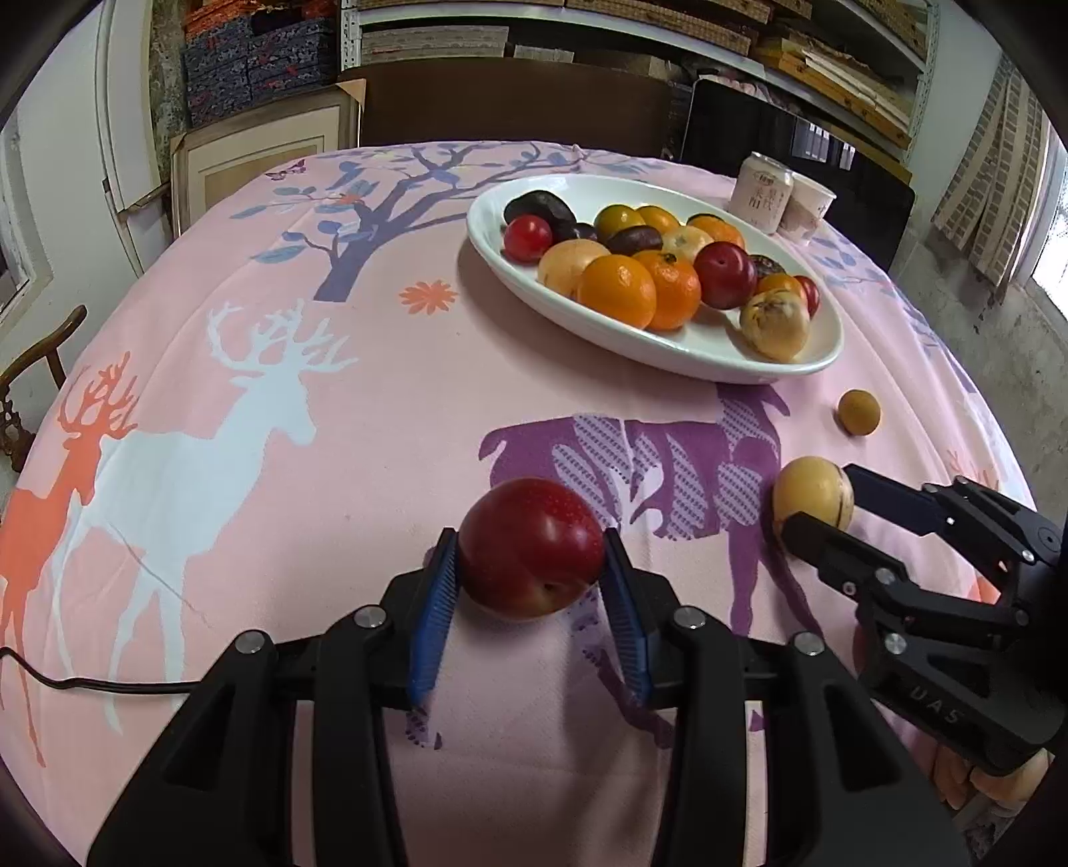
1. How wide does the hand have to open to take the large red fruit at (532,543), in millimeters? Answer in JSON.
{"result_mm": 37}
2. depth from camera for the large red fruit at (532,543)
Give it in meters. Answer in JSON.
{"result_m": 0.096}
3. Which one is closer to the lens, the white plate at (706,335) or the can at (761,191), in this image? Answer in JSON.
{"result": "white plate"}
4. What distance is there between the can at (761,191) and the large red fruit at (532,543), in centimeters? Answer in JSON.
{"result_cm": 46.6}
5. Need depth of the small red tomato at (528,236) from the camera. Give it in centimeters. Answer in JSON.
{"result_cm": 21.7}
